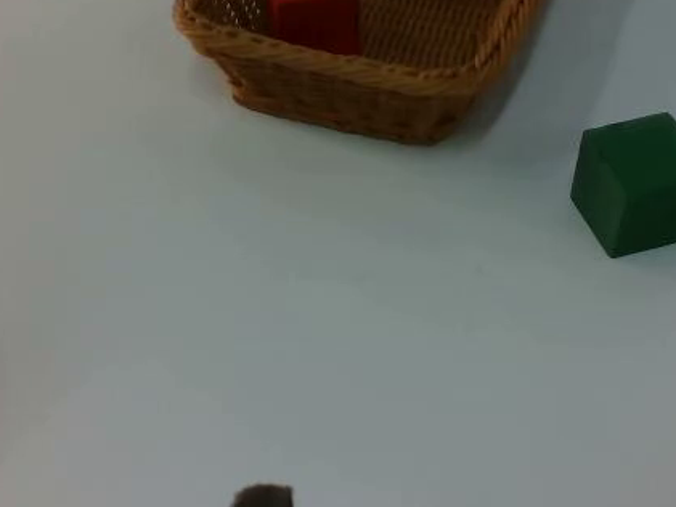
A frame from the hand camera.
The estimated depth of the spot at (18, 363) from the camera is 480 mm.
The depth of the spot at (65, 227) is 542 mm.
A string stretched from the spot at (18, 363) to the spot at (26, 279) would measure 55 mm.
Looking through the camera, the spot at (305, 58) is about 532 mm away.
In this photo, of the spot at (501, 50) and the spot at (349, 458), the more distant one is the spot at (501, 50).
